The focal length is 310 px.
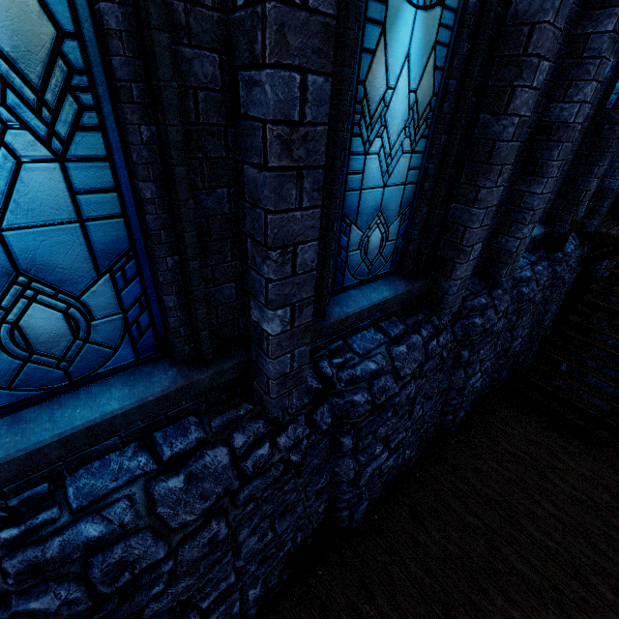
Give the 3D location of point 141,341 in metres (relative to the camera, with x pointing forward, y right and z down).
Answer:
(2.32, -1.26, 0.24)

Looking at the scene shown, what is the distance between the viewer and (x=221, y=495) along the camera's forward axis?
2746 millimetres

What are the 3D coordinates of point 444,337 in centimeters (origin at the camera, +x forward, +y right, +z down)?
(489, 213, 44)

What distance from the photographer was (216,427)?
2879 mm

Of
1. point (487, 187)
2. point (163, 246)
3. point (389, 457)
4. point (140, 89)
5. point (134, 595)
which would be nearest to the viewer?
point (140, 89)

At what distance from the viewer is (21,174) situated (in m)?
1.53

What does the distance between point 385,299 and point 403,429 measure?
7.77ft

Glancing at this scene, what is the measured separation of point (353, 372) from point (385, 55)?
121 inches

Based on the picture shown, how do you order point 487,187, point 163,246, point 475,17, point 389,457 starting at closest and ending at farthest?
1. point 163,246
2. point 475,17
3. point 487,187
4. point 389,457

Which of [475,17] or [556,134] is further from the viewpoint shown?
[556,134]

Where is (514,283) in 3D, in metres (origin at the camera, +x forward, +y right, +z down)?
(6.43, 4.25, -0.53)

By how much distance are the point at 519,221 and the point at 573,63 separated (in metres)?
2.12

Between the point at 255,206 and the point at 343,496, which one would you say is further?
the point at 343,496

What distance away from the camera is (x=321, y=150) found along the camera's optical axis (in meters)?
1.96

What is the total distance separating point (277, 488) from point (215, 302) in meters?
2.16

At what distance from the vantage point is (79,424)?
2.07 m

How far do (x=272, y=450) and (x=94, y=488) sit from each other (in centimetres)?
149

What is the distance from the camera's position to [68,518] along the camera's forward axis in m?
2.22

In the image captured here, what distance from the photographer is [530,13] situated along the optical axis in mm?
2920

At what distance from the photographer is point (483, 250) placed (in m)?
5.54

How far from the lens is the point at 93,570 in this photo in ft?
7.21

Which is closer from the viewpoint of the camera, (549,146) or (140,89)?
(140,89)

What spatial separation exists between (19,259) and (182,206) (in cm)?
89
